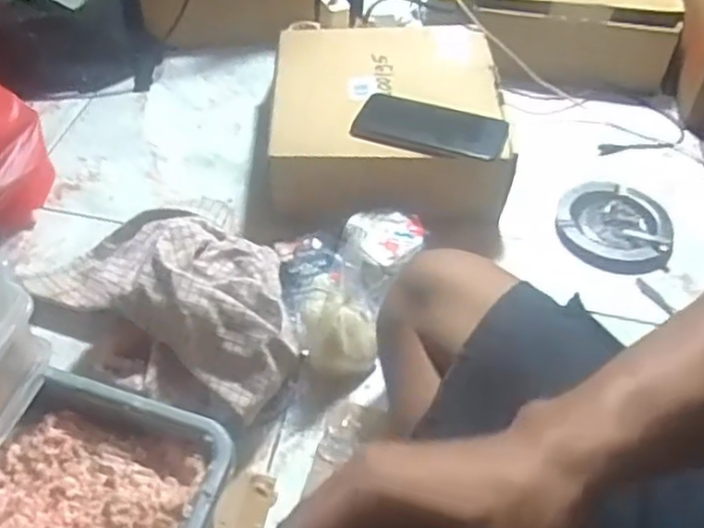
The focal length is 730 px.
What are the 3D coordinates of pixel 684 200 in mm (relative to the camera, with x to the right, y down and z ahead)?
(382, -77, 898)

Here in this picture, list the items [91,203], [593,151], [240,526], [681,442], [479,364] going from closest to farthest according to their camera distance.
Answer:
[681,442] < [479,364] < [240,526] < [91,203] < [593,151]

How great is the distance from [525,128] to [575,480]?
688 mm

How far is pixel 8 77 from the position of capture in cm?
97.7

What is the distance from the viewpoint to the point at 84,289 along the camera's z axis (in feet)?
2.388

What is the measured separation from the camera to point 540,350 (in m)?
0.556

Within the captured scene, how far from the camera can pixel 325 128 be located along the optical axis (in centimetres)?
78.8

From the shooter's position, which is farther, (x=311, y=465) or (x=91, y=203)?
(x=91, y=203)

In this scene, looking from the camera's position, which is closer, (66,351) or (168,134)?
(66,351)

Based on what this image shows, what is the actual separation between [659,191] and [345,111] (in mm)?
388

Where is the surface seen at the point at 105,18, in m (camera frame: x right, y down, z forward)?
(-0.354, -0.354, 0.991)

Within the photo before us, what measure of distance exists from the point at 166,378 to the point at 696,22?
0.770 m

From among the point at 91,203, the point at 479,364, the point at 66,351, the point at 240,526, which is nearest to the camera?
the point at 479,364

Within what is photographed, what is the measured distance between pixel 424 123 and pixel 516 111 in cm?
22.7

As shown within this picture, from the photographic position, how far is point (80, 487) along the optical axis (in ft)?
1.718

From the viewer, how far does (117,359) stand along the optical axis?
25.61 inches

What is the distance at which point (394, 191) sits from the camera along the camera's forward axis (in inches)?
31.66

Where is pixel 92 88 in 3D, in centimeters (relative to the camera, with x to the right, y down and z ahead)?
(-37.3, -25.3, 99.9)

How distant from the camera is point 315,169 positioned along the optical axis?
0.779m

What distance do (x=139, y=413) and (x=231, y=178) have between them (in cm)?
41.1

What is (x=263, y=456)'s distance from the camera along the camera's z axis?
65.3 cm

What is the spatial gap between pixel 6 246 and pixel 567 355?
59.4 cm

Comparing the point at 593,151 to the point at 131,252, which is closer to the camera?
the point at 131,252
